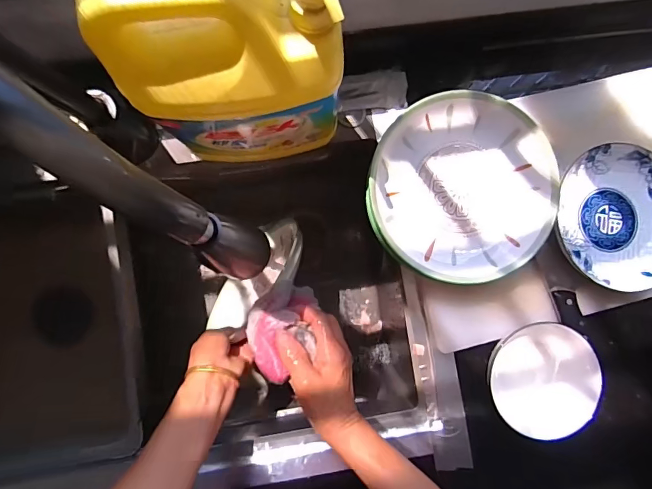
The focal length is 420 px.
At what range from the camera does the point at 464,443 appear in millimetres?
526

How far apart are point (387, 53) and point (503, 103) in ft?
0.542

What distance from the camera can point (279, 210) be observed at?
0.708 m

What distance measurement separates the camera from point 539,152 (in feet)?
1.468

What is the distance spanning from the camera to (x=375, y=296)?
0.735 metres

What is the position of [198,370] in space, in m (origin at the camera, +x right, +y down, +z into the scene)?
(-0.135, 0.134, 0.458)

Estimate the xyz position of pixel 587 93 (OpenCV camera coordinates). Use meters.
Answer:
(0.348, -0.200, 0.529)

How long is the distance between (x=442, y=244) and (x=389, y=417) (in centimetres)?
23.6

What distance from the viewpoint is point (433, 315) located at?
528 millimetres

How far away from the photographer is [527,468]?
1490mm

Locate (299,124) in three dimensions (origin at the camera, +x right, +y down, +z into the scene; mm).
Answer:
(-25, -118, 407)

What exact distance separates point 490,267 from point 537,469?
1.414m

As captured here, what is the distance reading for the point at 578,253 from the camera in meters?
0.505

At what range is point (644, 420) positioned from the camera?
1200 millimetres

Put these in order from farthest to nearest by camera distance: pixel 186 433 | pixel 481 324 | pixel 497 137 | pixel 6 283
pixel 6 283
pixel 481 324
pixel 497 137
pixel 186 433

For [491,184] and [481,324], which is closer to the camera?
[491,184]

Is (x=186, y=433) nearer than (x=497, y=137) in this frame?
Yes

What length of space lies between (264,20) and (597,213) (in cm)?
46.1

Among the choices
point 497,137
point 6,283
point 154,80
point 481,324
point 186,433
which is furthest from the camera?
point 6,283

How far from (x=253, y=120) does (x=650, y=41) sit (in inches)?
21.57

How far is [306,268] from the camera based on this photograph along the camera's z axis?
74.1 cm

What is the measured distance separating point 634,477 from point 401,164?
57.62 inches
